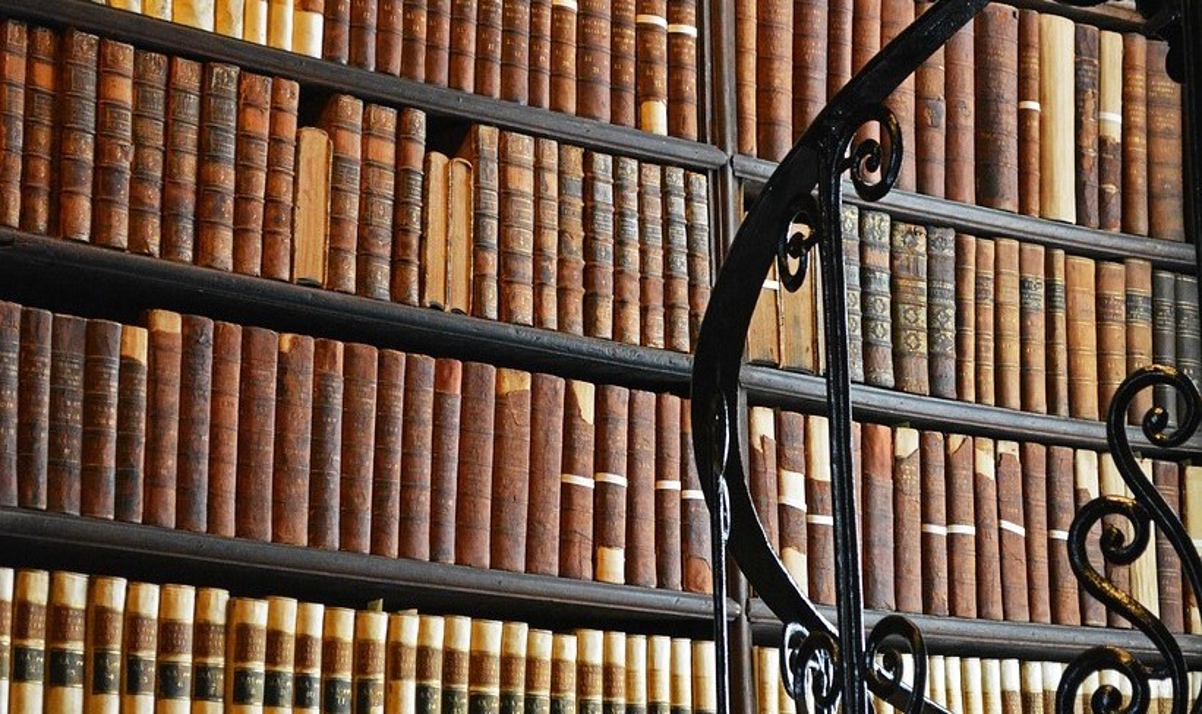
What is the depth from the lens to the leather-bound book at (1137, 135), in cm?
310.5
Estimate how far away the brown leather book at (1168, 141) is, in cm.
312.5
